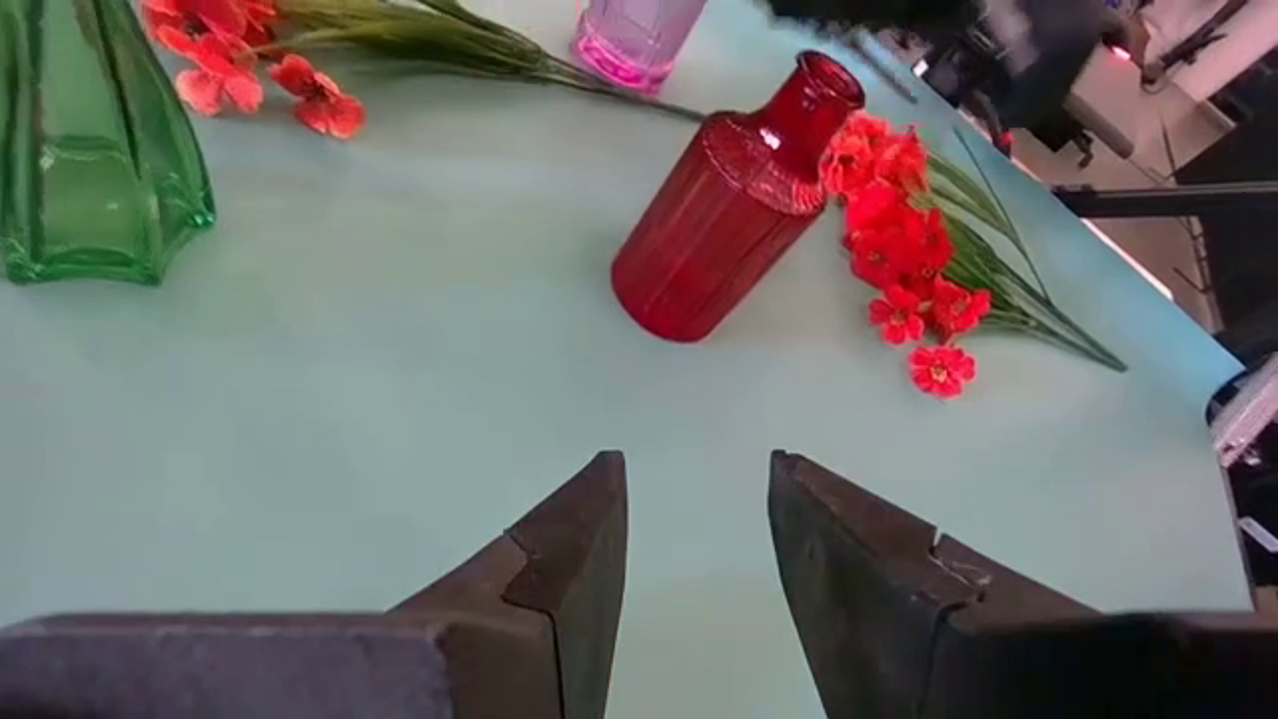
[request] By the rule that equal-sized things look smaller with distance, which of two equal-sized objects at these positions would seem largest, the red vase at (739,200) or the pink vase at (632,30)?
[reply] the red vase
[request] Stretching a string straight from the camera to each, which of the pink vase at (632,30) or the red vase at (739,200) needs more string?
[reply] the pink vase
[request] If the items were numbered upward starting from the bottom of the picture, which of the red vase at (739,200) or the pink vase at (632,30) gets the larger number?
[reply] the pink vase
